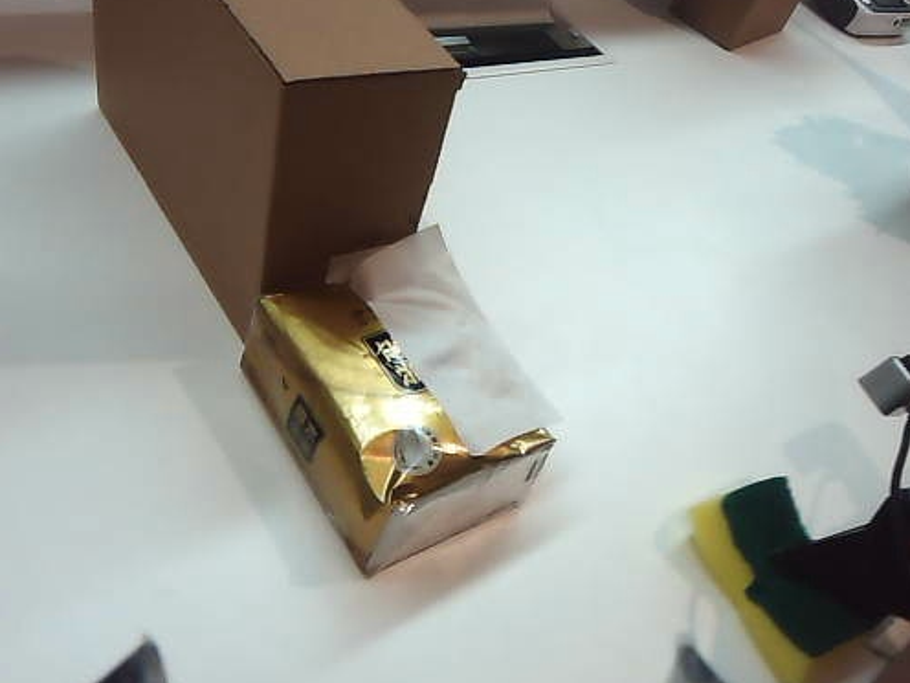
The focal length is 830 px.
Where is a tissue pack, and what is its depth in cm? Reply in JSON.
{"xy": [389, 467], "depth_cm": 36.5}
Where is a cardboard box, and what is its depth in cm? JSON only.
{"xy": [274, 92], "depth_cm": 34.2}
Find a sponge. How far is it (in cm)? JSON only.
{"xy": [797, 623], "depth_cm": 44.1}
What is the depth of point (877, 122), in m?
0.993
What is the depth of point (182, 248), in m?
0.495
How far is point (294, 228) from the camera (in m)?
0.397
